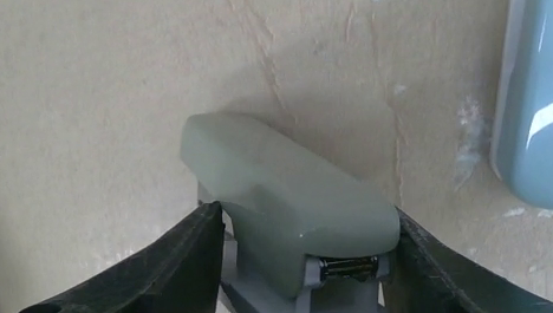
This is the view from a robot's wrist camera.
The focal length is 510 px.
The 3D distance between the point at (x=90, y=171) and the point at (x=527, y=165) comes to 16.7 cm.
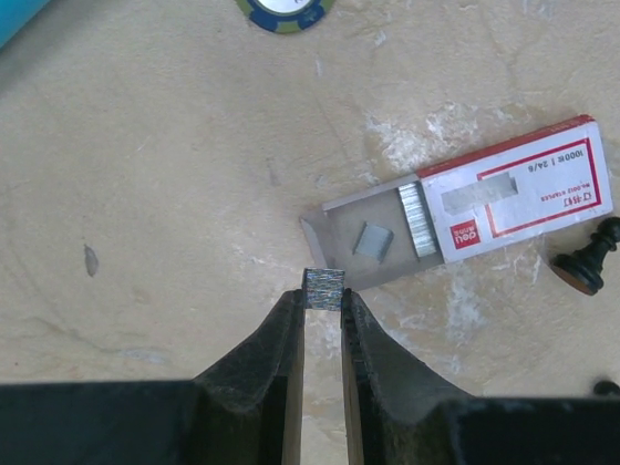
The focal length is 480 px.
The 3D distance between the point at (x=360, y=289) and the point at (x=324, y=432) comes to 7.9 cm.
